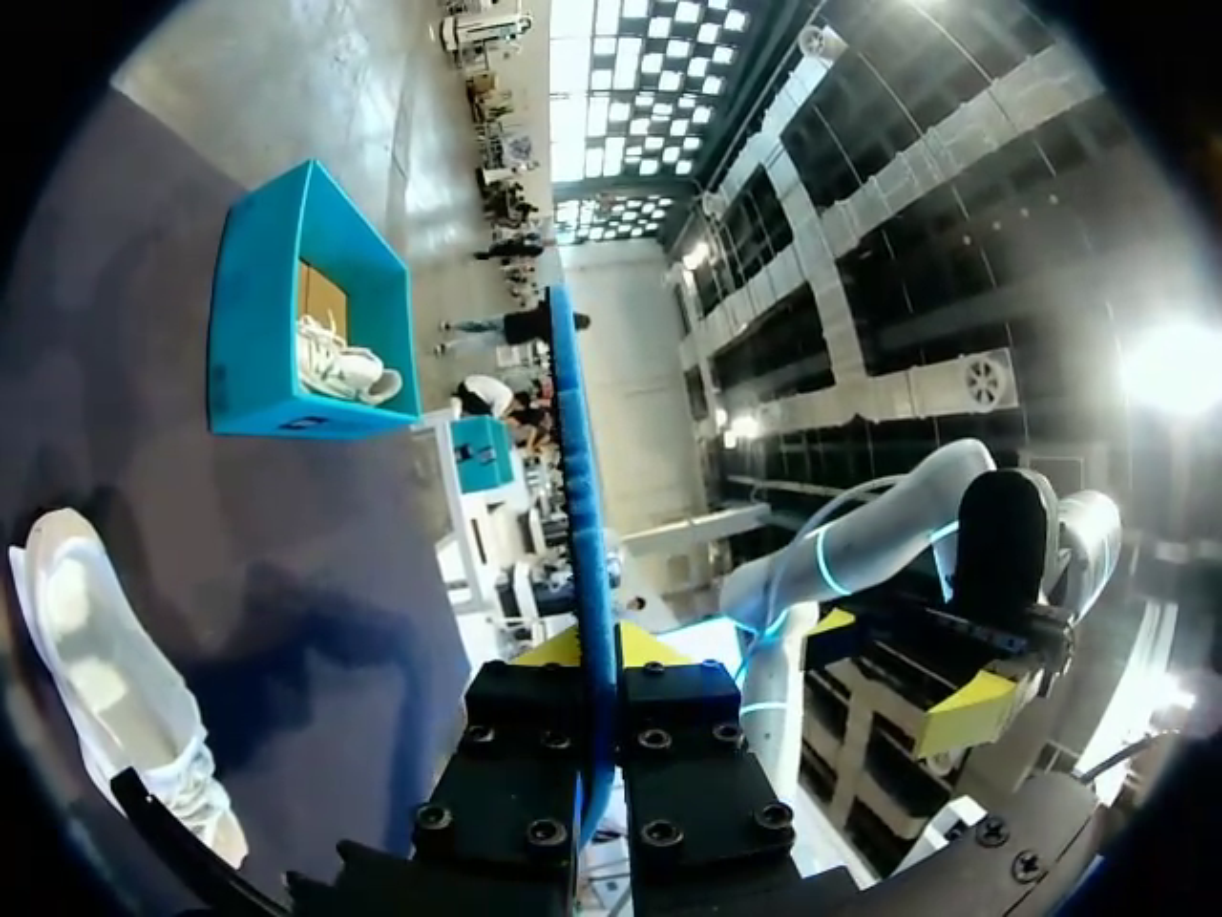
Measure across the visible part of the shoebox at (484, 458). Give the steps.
Physical size ≈ 27.9 cm
Edge pixels: (478, 418), (489, 489)
Size in pixels = √((489 − 478)² + (489 − 418)²) = 72 px
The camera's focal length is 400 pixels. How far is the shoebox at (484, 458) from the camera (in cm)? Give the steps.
Distance from the camera = focal length × physical size / size in pixels = 400 × 27.9 / 72 = 155.0 cm
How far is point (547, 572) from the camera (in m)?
4.293
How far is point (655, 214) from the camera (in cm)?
837.3
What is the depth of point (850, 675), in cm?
566.8
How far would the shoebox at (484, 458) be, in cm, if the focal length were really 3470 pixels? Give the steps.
Distance from the camera = focal length × physical size / size in pixels = 3470 × 27.9 / 72 = 1344.6 cm
